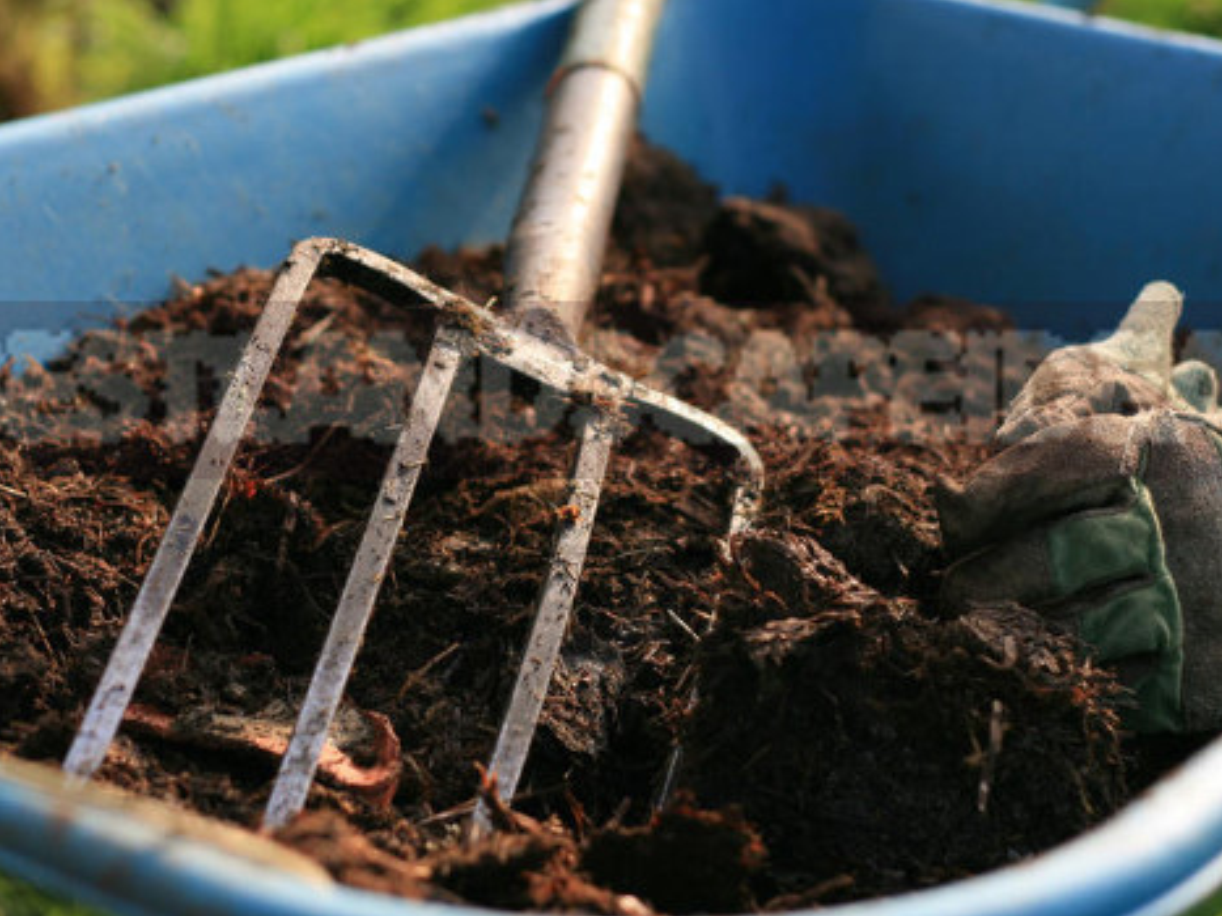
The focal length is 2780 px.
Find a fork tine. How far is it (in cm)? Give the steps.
Location: (192, 514)
Edges: (77, 775), (312, 242)
Apparent size = √((312 - 77)² + (775 - 242)²) = 583 px
Physical size ≈ 17.9 cm
Depth = focal length × physical size / apparent size = 2780 × 17.9 / 583 = 85.4 cm
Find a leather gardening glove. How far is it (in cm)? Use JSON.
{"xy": [1181, 527], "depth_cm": 89.5}
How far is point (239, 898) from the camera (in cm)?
65.4
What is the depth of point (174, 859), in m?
0.662
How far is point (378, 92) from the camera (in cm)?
116.3
